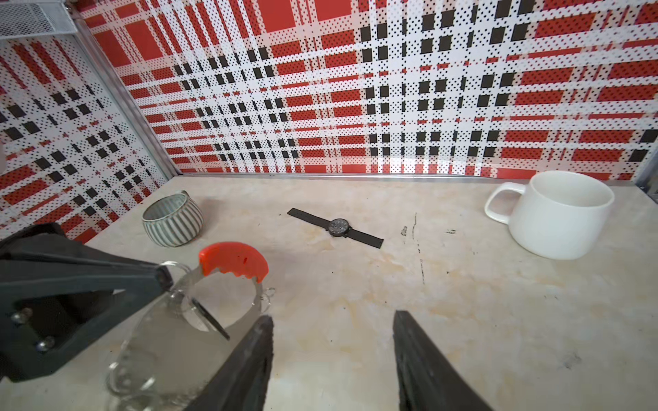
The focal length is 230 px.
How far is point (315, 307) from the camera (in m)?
0.328
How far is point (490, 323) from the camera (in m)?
0.274
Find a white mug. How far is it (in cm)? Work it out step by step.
Pixel: (556, 220)
Edges: (528, 249), (564, 171)
Size in pixels = √((564 − 528)² + (249 − 171)²) = 86 px
True size ≈ 11.4 cm
Depth = focal length × true size ÷ size in pixels = 230 × 11.4 ÷ 86 = 30.5 cm
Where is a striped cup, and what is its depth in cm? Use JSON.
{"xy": [172, 219], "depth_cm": 44.2}
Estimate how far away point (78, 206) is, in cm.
59.3
